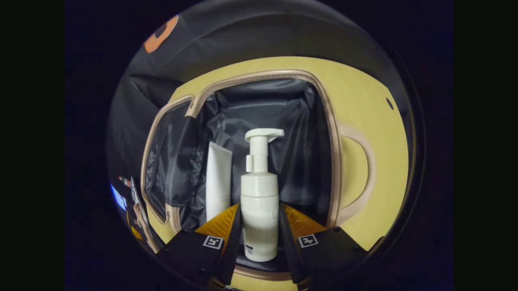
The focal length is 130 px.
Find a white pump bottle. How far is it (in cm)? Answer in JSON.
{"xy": [260, 202], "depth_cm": 11.7}
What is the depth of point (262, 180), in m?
0.12
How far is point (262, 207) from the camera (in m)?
0.12
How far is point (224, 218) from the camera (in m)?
0.11
